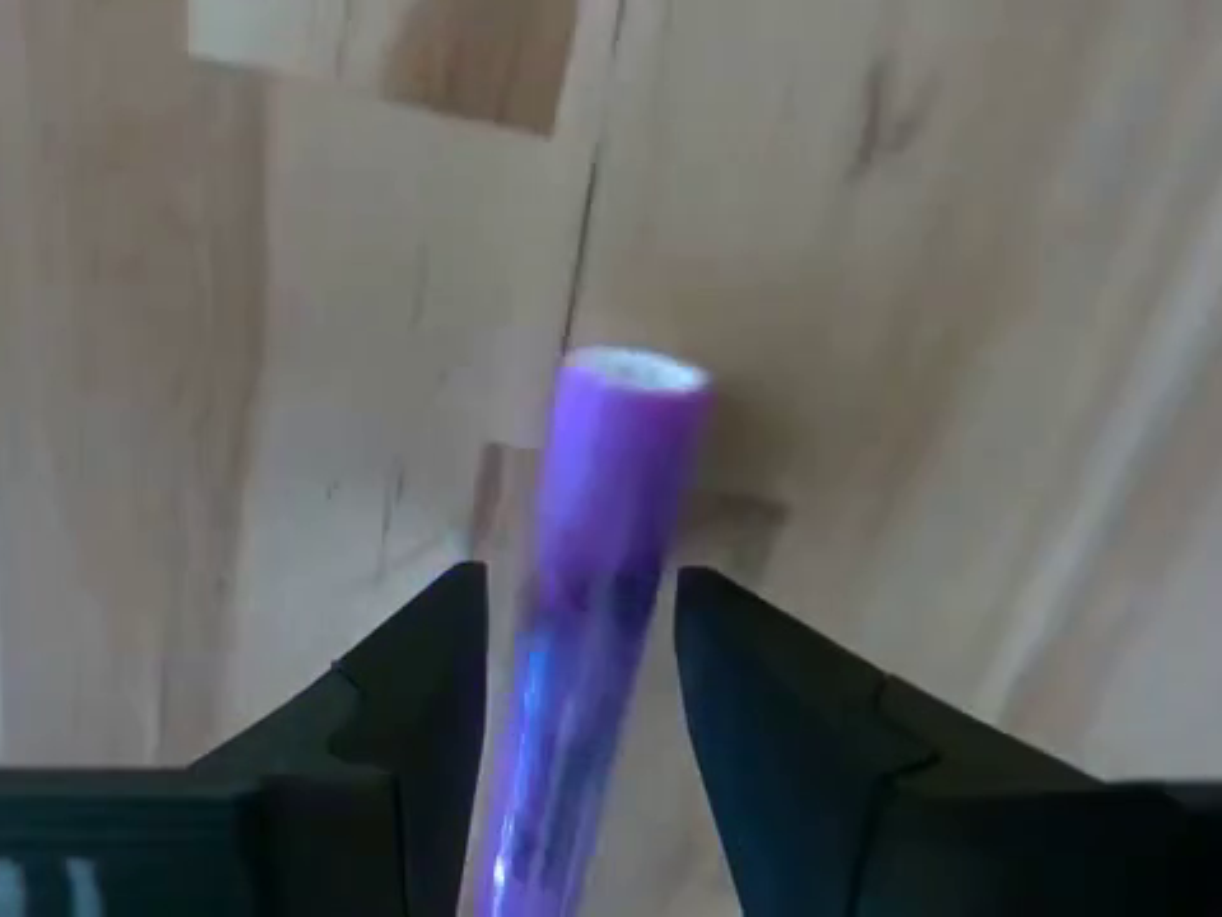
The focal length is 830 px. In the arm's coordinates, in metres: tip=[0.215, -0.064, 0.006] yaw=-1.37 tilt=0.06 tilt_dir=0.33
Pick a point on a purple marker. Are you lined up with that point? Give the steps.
Purple marker: at (609, 485)
Where the gripper would land: (594, 602)
Error right in the picture ~ 0.002 m
Error up in the picture ~ 0.018 m
Picture right, in the arm's axes = (cos(yaw), sin(yaw)) = (cos(-1.37), sin(-1.37)) = (0.199, -0.980)
Picture up, in the arm's axes = (-sin(yaw), cos(yaw)) = (0.980, 0.199)
Move = error right * picture right + error up * picture up = 0.002 * (0.199, -0.980) + 0.018 * (0.980, 0.199) = (0.018, 0.002) m
Goal = tip + move = (0.215, -0.064) + (0.018, 0.002) = (0.233, -0.062) m
Distance to move = sqrt(0.018**2 + 0.002**2) = 0.018 m
Lined up (within 0.02 m)? 0.018 < 0.02, so yes
